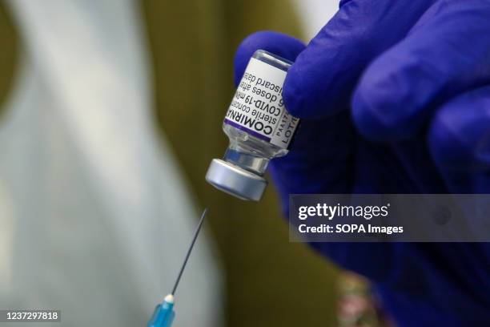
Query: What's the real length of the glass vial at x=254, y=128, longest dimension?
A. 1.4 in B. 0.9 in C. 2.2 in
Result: A.
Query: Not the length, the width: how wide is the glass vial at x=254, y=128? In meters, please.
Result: 0.016 m
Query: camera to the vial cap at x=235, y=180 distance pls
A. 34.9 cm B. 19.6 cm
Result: B.
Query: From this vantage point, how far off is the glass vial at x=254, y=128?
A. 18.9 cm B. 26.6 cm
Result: A.
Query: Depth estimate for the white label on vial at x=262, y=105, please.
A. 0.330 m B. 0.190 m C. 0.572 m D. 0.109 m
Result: B.
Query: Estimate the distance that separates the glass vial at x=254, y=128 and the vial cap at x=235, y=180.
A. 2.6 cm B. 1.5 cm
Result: B.
